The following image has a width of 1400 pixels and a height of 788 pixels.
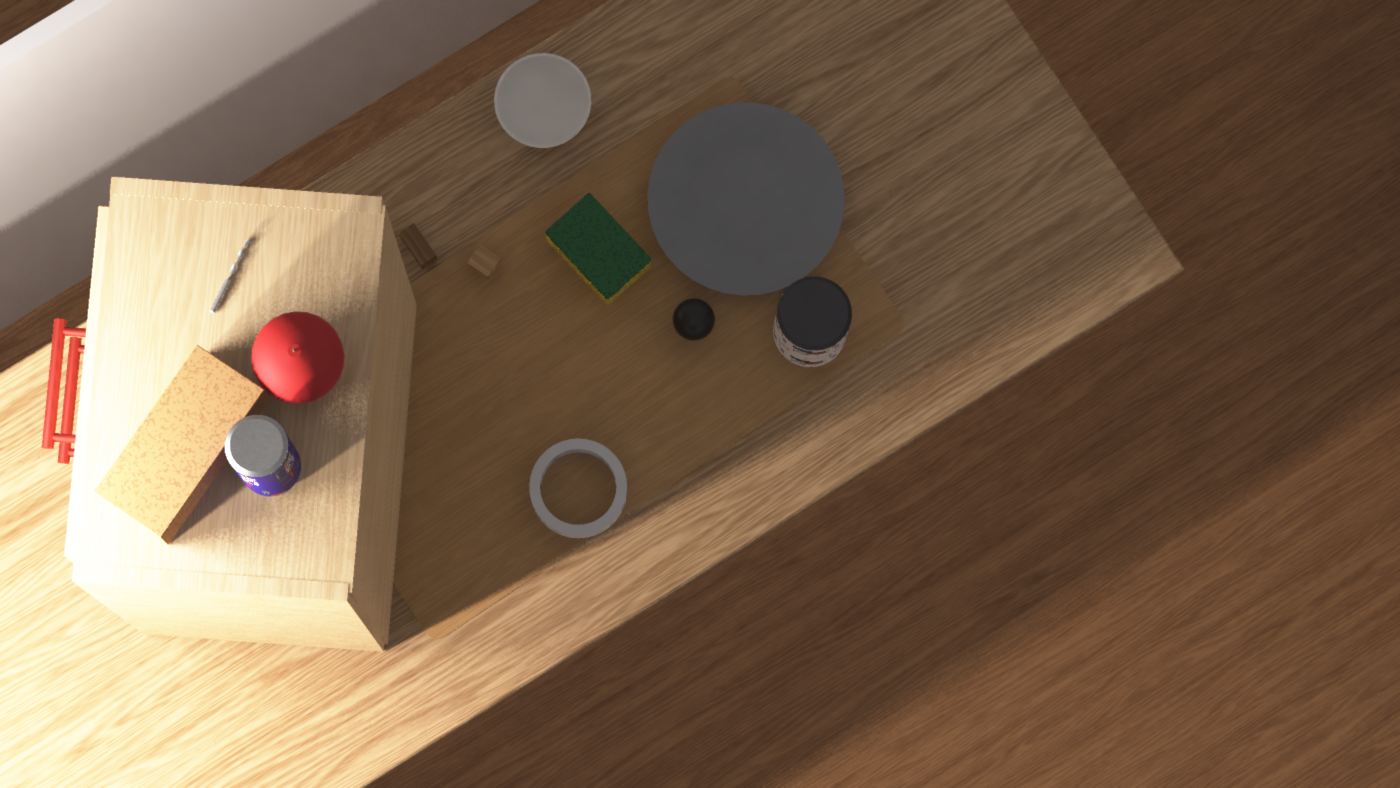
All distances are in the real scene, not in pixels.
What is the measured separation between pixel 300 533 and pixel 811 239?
762mm

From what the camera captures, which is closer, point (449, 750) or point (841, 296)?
point (841, 296)

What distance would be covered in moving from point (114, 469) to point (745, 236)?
840mm

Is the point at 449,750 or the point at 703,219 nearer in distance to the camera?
the point at 703,219

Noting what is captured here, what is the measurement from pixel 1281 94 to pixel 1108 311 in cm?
93.4

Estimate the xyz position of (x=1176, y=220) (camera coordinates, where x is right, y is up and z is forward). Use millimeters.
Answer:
(582, 212, 4726)

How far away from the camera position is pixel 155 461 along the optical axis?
3321 millimetres

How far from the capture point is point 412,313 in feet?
12.636

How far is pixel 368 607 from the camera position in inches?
140.20

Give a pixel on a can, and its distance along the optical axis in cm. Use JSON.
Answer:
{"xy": [812, 321], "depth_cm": 379.4}

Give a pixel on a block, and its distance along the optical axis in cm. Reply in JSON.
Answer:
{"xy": [418, 246], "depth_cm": 389.3}

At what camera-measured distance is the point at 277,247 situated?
11.173 ft

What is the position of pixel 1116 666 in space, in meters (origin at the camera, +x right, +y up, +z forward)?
(0.500, -0.327, 4.640)

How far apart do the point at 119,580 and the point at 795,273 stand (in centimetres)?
85.5

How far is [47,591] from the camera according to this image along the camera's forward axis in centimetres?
385.4

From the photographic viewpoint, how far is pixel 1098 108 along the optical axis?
474.6 centimetres

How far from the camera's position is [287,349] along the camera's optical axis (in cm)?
331.7

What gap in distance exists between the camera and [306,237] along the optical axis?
11.179 ft
